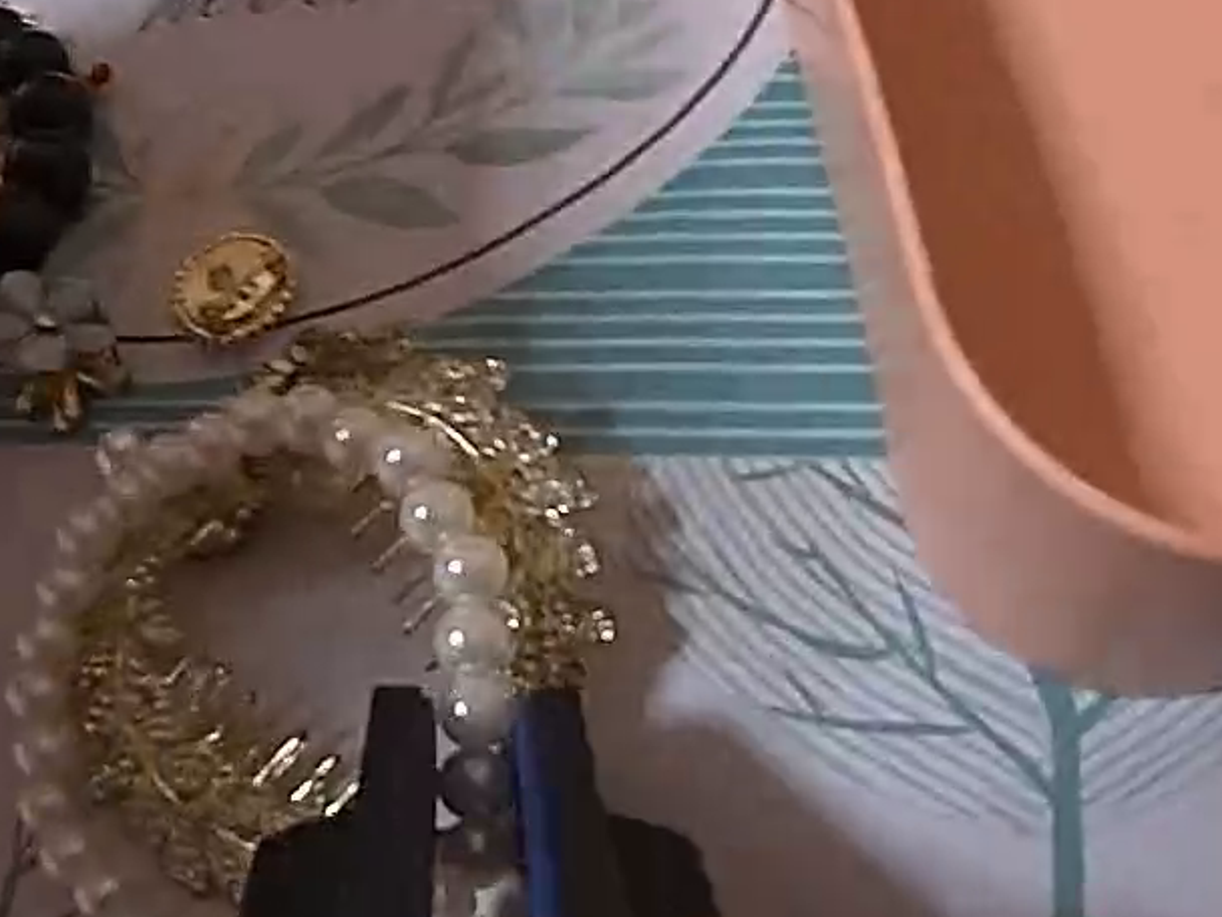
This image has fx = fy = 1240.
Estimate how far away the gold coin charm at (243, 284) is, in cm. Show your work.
True size ≈ 1.9 cm
Edges: (173, 320), (290, 261)
Size in the image = √((290 − 173)² + (320 − 261)²) = 131 px
Distance from the camera = focal length × true size / size in the image = 1240 × 1.9 / 131 = 18.0 cm
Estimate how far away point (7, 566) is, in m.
0.169
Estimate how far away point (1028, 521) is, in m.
0.100
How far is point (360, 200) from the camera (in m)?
0.184
